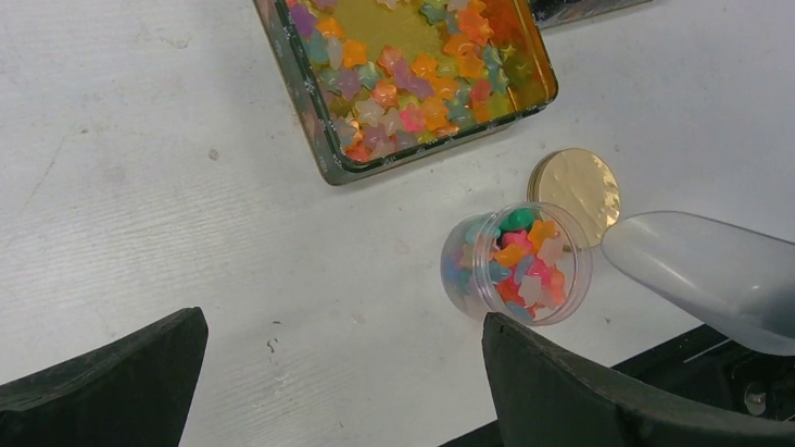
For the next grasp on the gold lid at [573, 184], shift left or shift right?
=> right
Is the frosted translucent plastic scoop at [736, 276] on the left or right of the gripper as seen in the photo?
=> right
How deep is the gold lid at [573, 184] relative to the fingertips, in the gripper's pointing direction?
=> approx. 210 mm
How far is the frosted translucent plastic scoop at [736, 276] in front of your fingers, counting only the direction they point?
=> approx. 67 mm
